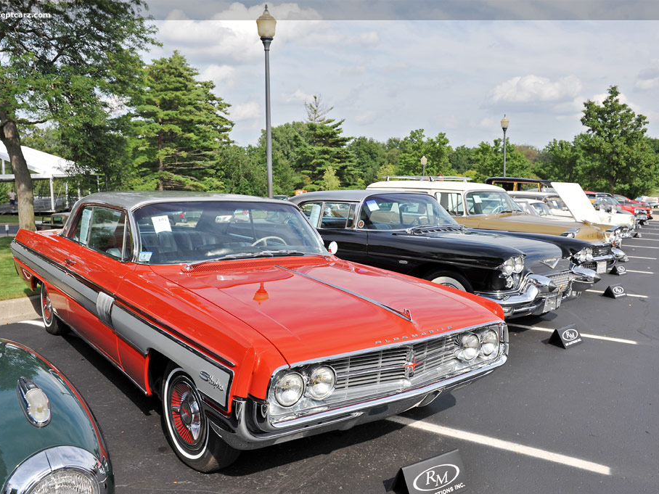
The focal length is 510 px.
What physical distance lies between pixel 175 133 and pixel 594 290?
106 ft

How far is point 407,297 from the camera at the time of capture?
3328mm

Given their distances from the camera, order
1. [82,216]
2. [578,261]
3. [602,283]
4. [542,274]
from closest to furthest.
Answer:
[82,216]
[542,274]
[578,261]
[602,283]

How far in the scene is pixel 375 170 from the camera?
68.2 meters

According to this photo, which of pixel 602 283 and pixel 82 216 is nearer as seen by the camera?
pixel 82 216

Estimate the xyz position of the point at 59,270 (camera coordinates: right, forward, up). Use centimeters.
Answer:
(-254, 476, -22)

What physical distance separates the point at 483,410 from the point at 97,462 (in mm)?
3096

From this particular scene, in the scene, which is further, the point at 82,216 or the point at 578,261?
the point at 578,261

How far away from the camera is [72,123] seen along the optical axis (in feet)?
32.4

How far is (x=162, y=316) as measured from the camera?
120 inches

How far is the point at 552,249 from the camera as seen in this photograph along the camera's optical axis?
6584 millimetres

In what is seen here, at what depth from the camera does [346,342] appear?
2.65m

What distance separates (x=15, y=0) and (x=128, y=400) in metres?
10.5

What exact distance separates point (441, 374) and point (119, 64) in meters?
10.9

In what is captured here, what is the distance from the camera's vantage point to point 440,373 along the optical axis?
3.14 meters

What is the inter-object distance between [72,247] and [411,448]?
11.5 ft

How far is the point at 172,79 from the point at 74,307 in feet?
112

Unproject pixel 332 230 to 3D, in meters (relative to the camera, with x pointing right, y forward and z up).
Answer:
(0.03, 7.02, 0.23)

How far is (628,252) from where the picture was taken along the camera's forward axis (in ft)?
52.0

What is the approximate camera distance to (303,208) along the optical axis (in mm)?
7517

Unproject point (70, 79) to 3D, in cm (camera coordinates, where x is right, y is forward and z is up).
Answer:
(-517, 1010, 335)

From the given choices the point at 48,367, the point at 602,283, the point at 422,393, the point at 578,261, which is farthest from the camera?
the point at 602,283

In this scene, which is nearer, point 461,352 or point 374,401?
point 374,401
